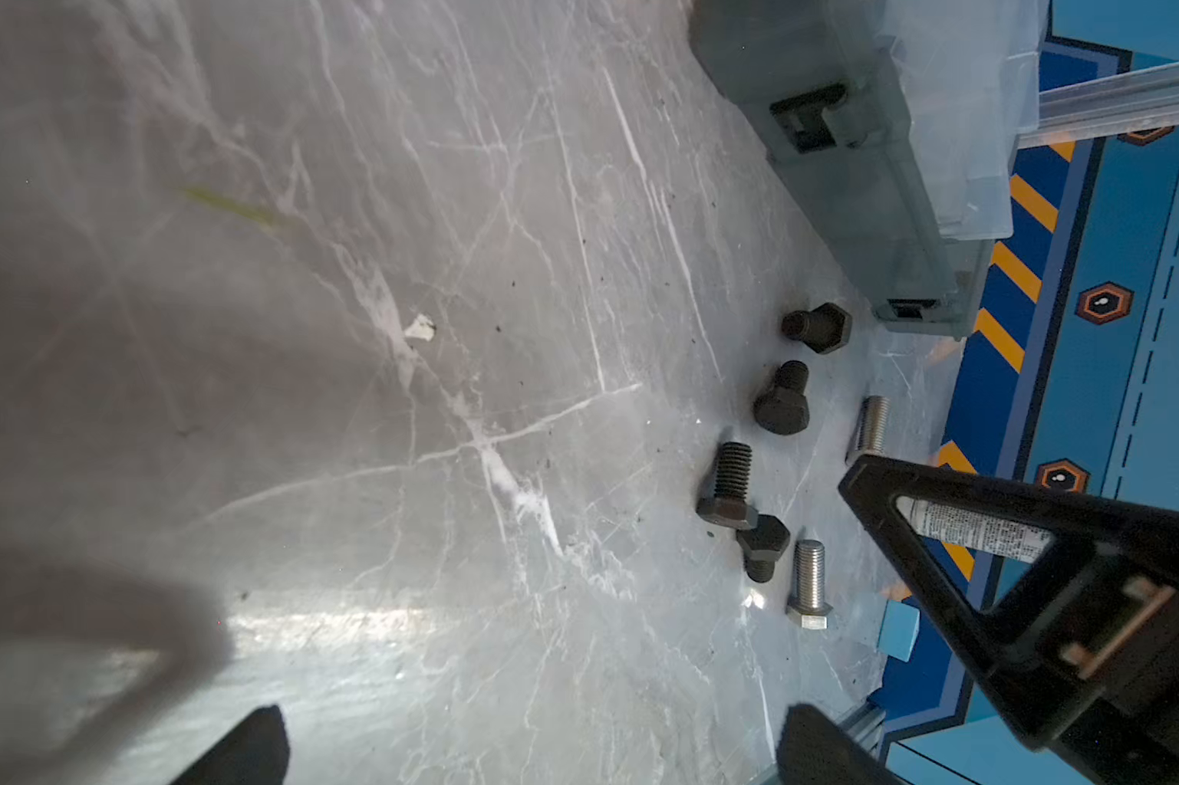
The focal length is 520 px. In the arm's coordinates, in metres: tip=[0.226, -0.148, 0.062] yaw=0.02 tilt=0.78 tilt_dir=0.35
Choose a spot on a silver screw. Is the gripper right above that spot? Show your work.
Silver screw: at (807, 602)
Spot straight below the gripper: (390, 619)
Gap right in the picture ≈ 0.276 m
Gap up in the picture ≈ -0.098 m (measured in the arm's xy plane; from this camera angle, the point appears above the landing spot)
Picture right, in the arm's axes = (cos(yaw), sin(yaw)) = (cos(0.02), sin(0.02)) = (1.000, 0.020)
Picture up, in the arm's axes = (-sin(yaw), cos(yaw)) = (-0.020, 1.000)
Move = gap right × picture right + gap up × picture up = 0.276 × (1.000, 0.020) + (-0.098) × (-0.020, 1.000) = (0.278, -0.092) m
Goal = tip + move = (0.226, -0.148) + (0.278, -0.092) = (0.504, -0.240) m
Length of the move = √(0.278² + (-0.092)²) = 0.293 m
Lined up (within 0.02 m)? 0.293 ≥ 0.02, so no
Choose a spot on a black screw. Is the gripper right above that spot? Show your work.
Black screw: at (725, 507)
Spot straight below the gripper: (390, 619)
Gap right in the picture ≈ 0.148 m
Gap up in the picture ≈ -0.005 m (measured in the arm's xy plane; from this camera angle, the point appears above the landing spot)
Picture right, in the arm's axes = (cos(yaw), sin(yaw)) = (cos(0.02), sin(0.02)) = (1.000, 0.020)
Picture up, in the arm's axes = (-sin(yaw), cos(yaw)) = (-0.020, 1.000)
Move = gap right × picture right + gap up × picture up = 0.148 × (1.000, 0.020) + (-0.005) × (-0.020, 1.000) = (0.148, -0.002) m
Goal = tip + move = (0.226, -0.148) + (0.148, -0.002) = (0.374, -0.150) m
Length of the move = √(0.148² + (-0.002)²) = 0.148 m
Lined up (within 0.02 m)? 0.148 ≥ 0.02, so no
